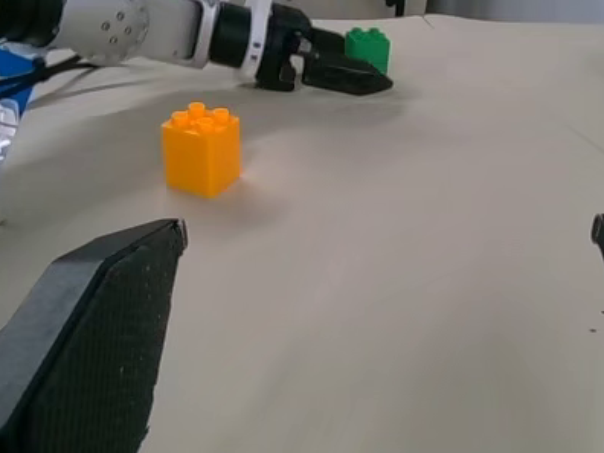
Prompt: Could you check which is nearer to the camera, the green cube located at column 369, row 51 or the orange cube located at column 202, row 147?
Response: The orange cube is in front.

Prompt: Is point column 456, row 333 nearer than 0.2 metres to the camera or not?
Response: Nope

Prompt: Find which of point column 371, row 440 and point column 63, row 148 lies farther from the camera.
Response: Point column 63, row 148 is the more distant one.

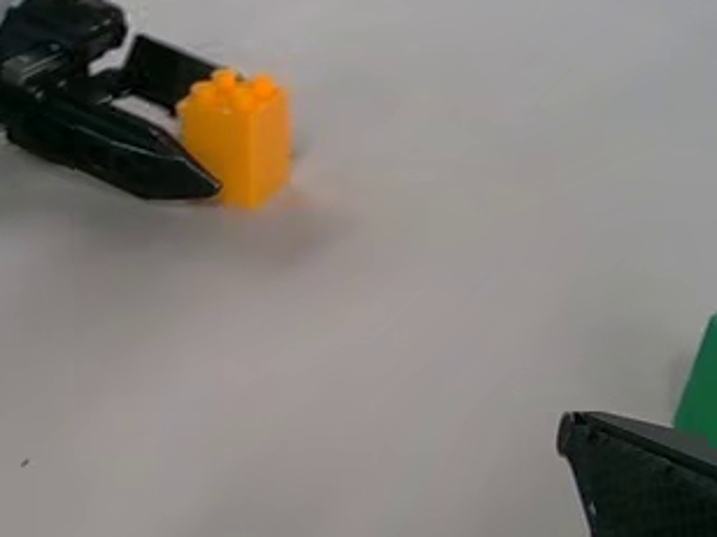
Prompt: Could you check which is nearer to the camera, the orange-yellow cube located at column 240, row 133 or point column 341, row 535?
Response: Point column 341, row 535 is in front.

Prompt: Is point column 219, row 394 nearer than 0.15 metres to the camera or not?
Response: Nope

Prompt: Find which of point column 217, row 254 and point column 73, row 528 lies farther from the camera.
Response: Point column 217, row 254 is the more distant one.

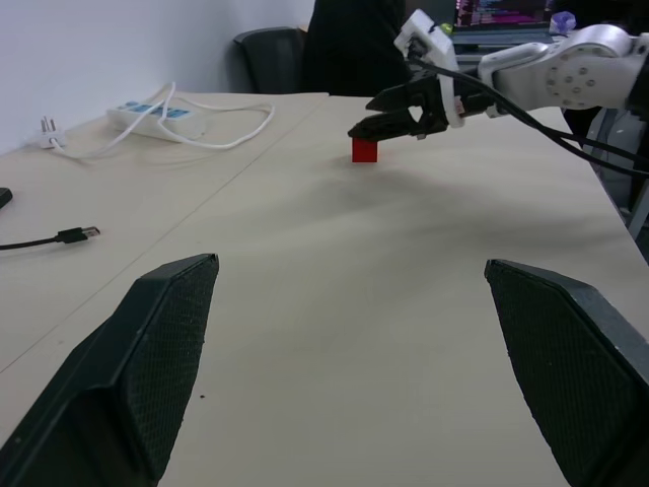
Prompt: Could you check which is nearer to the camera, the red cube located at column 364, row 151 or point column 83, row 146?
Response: The red cube located at column 364, row 151 is in front.

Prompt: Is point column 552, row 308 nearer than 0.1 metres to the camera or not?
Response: Yep

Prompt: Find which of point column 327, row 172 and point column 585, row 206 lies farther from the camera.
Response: Point column 327, row 172 is the more distant one.

